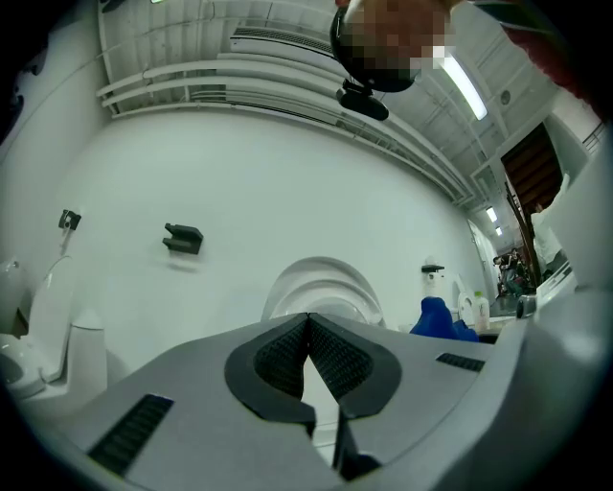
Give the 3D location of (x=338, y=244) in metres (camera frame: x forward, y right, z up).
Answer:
(0.910, 0.214, -0.005)

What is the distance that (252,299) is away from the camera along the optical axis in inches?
24.99

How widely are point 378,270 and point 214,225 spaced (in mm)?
1073

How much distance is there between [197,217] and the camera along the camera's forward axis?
2.311 ft

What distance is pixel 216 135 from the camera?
3.315 feet

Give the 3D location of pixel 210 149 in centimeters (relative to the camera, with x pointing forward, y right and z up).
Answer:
(92.8, -77.3, 76.8)

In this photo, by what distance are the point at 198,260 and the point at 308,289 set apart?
593 mm

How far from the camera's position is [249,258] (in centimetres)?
70.9

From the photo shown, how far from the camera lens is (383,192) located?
4.421 ft

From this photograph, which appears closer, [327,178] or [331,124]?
[327,178]

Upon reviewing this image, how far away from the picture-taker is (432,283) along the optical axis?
1002 mm

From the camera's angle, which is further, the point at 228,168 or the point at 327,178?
the point at 327,178

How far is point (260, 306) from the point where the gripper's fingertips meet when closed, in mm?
617

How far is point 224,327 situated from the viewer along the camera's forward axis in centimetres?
54.6

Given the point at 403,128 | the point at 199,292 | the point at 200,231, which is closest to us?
the point at 199,292

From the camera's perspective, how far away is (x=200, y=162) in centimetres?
85.1

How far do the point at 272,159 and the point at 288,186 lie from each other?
0.317 meters

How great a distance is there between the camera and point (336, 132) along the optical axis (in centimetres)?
159.5

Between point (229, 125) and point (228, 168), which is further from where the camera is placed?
point (229, 125)

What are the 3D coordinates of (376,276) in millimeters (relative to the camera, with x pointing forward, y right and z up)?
(903, 484, -226)

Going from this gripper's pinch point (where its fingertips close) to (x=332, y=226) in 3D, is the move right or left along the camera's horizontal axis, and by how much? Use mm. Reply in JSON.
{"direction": "right", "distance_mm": 177}

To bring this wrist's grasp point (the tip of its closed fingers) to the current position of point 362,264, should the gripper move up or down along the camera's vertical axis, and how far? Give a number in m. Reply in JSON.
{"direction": "down", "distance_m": 0.085}

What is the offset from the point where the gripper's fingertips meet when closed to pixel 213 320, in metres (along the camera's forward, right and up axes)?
(0.432, -0.424, -0.297)

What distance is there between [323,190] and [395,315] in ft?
3.410

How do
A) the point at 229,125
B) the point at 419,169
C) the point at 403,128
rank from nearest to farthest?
the point at 229,125
the point at 403,128
the point at 419,169

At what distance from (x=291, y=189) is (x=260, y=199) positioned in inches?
9.63

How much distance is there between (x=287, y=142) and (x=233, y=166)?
62.1 cm
